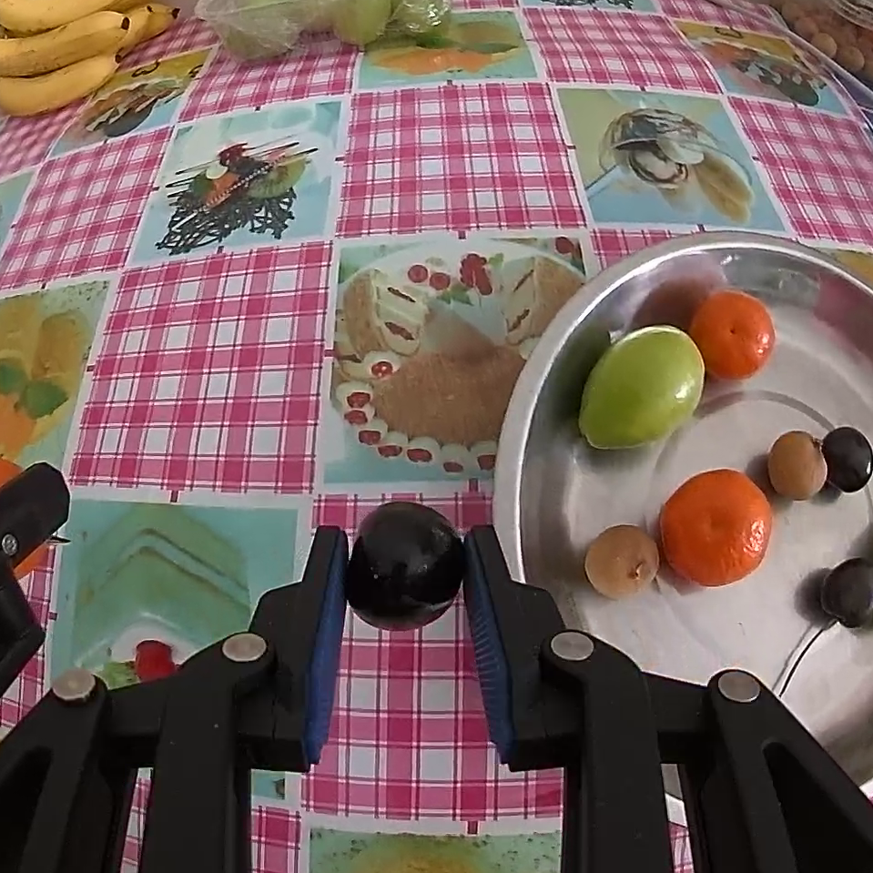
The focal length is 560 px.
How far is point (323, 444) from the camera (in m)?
0.221
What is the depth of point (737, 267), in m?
0.203
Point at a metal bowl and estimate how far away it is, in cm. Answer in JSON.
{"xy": [676, 630], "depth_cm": 17.2}
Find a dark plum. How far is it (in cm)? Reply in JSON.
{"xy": [403, 568], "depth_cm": 10.6}
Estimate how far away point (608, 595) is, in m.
0.170
